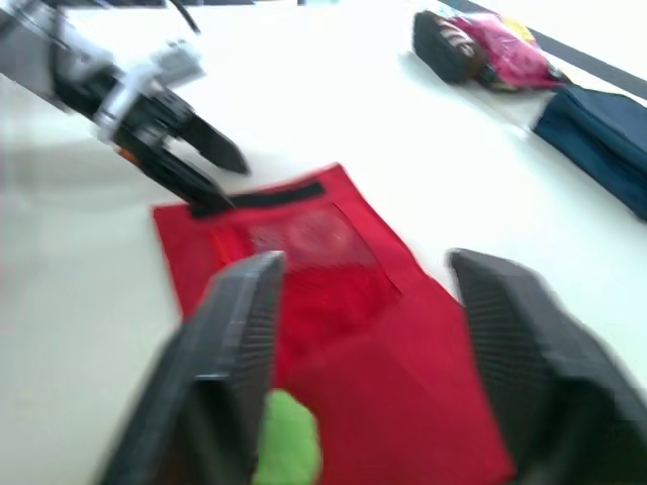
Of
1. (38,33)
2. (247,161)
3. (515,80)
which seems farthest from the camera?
(515,80)

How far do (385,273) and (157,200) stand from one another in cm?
20.8

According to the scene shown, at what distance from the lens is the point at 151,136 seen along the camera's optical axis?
0.980 ft

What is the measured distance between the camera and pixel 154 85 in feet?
0.970

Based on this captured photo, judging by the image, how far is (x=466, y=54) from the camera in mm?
553

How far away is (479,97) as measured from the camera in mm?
578

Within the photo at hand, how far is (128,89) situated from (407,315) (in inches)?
10.27

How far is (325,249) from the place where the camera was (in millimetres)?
315

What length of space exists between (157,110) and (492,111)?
454mm

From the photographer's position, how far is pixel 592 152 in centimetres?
45.8

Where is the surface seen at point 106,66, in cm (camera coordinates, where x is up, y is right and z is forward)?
(13.5, -16.5, 29.4)

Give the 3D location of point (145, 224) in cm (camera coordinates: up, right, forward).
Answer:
(1.6, -14.8, 32.4)

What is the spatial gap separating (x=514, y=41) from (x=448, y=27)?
98 millimetres

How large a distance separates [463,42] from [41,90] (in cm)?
52.4

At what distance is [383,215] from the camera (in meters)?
0.362

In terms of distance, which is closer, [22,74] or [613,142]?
[22,74]

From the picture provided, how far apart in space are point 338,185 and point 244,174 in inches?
3.60

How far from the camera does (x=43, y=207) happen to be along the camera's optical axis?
1.057 feet

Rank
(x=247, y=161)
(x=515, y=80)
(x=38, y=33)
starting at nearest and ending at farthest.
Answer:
(x=38, y=33) → (x=247, y=161) → (x=515, y=80)

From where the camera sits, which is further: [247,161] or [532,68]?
[532,68]

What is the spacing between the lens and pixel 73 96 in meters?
0.295

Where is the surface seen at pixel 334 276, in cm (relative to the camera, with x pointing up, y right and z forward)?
(-2.5, 0.7, 29.9)

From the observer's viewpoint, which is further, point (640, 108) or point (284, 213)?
point (640, 108)
